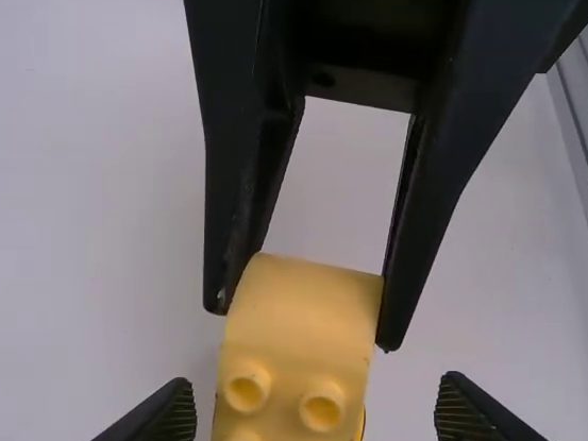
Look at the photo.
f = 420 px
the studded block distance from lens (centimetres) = 8.2
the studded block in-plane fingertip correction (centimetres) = left 0.4, up 1.7
